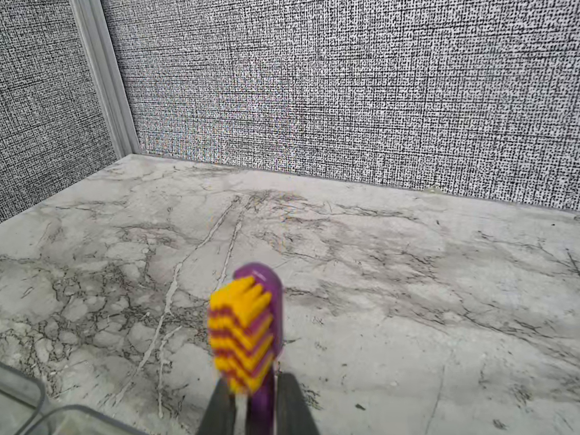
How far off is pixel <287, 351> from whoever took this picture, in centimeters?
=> Roughly 29.8 cm.
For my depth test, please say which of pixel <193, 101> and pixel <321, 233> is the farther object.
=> Pixel <193, 101> is further.
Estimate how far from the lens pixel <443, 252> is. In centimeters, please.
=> Close to 39.3 cm.
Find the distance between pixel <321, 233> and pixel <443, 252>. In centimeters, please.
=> About 13.6 cm apart.
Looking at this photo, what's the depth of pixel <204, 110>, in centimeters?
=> Its depth is about 60.9 cm.
